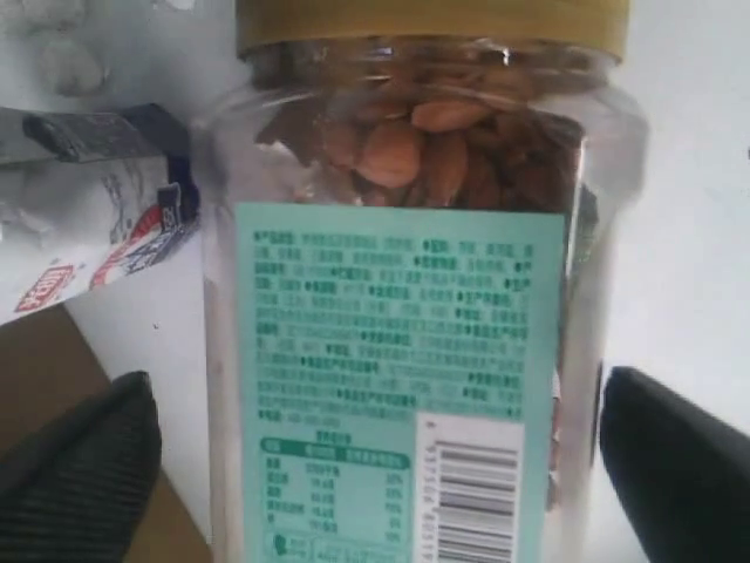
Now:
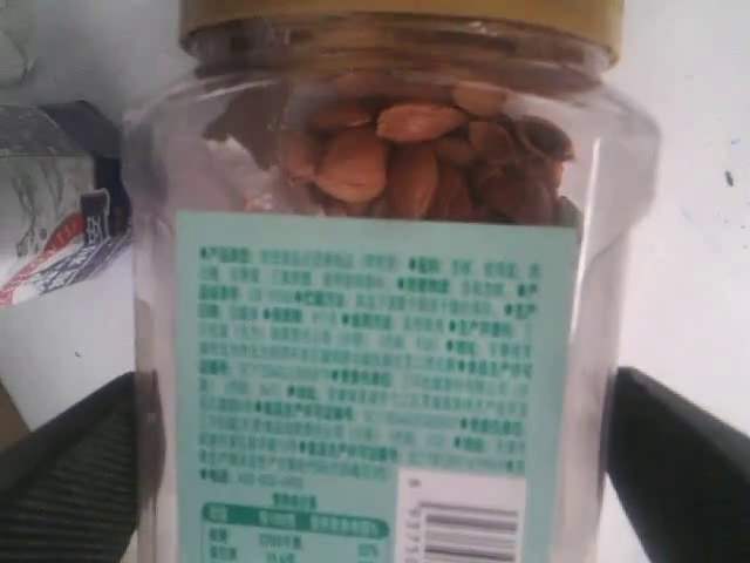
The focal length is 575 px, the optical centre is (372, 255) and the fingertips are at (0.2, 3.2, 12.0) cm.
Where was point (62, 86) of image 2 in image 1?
[135, 91]
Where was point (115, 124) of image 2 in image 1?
[183, 127]
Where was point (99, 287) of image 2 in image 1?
[172, 269]
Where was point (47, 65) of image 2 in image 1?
[121, 74]
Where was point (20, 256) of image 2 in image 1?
[113, 243]
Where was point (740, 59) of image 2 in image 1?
out of view
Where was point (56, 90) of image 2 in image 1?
[130, 95]
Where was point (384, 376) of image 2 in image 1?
[404, 337]
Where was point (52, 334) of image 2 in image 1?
[133, 310]
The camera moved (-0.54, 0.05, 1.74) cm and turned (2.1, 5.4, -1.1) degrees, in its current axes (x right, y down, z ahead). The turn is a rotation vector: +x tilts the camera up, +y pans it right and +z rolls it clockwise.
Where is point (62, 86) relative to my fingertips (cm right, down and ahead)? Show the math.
Match in image 1: (135, 91)
Lens distortion: small
With the camera's turn undone = (135, 91) rotated by (-2.1, -5.4, 1.1) degrees = (75, 102)
Shift in y = 102 − 86 = 16 px
Pixels from centre = 102 − 255 = -153 px
Depth = (focal length × move down − pixels from centre × move ahead) ÷ shift = (575 × 0.05 − (-153) × 1.74) ÷ 16 = (28.75 − (-266.22)) ÷ 16 = 294.97 ÷ 16 = 18.4 cm
Right of the camera ≈ -9.8 cm
Down from the camera ≈ -5.3 cm
Offset = (right, down, depth) − fingertips = (-9.8, -5.3, 18.4) − (0.2, 3.2, 12.0) = (-10.0, -8.5, 6.4) cm
Would closing now pinch that exact spot? no
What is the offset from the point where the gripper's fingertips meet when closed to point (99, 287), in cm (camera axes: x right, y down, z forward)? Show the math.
Match in image 1: (172, 269)
Lens distortion: small
With the camera's turn undone = (172, 269) rotated by (-2.1, -5.4, 1.1) degrees = (108, 287)
Shift in x = 108 − 99 = 9 px, too small to triangulate
Estimated depth ≈ 18.5 cm
Right of the camera = (x − centre x) × depth ÷ focal length = (99 − 372) × 18.5 ÷ 575 = -8.8 cm
Down from the camera = (y − centre y) × depth ÷ focal length = (287 − 255) × 18.5 ÷ 575 = 1.0 cm
Offset = (right, down, depth) − fingertips = (-8.8, 1.0, 18.5) − (0.2, 3.2, 12.0) = (-9.0, -2.2, 6.5) cm
Would closing now pinch that exact spot? no
